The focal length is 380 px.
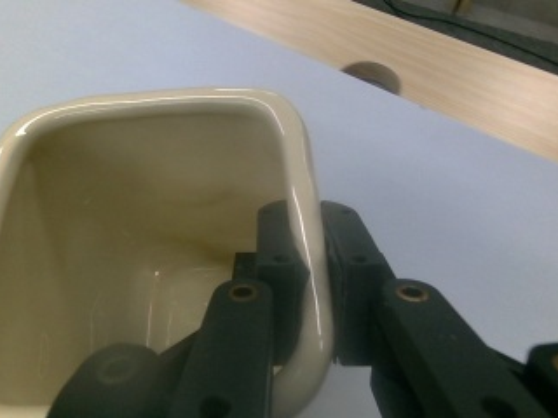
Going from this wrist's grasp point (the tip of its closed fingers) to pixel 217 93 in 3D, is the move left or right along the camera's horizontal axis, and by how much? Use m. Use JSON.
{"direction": "left", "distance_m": 0.025}

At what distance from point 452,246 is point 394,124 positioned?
0.287ft

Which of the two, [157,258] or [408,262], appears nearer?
[157,258]

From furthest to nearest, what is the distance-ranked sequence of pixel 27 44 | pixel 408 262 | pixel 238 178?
pixel 27 44, pixel 408 262, pixel 238 178

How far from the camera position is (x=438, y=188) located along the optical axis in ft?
0.74

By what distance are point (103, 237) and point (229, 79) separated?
0.16m

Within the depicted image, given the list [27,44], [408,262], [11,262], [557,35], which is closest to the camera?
[11,262]

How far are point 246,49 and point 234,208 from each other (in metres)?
0.17

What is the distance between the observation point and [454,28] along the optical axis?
4.175 ft

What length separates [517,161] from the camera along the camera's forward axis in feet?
0.76

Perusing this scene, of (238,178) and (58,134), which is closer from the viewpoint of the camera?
(58,134)

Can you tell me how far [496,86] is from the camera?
0.29 meters

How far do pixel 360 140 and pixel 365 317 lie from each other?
18.1cm

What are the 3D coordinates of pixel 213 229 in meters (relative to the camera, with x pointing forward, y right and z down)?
(0.173, -0.030, 0.009)

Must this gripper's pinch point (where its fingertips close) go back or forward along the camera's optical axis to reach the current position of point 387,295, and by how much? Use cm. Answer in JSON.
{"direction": "back", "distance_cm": 4.2}

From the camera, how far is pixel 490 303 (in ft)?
0.63

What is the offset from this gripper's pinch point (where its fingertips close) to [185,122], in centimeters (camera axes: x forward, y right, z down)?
(1.1, -3.7, -3.7)

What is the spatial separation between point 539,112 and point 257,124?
0.26m

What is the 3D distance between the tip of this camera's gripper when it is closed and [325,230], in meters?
0.02

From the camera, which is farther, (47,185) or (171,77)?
(171,77)

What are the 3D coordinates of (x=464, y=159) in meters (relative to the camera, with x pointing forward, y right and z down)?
(0.235, 0.114, -0.031)

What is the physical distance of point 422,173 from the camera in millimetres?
230

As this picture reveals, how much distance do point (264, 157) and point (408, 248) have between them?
11.6 cm

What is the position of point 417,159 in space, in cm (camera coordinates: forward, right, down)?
(23.5, 8.5, -3.1)

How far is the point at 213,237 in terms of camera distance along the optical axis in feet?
0.58

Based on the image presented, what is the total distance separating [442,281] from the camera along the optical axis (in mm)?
199

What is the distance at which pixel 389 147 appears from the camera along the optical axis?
240 millimetres
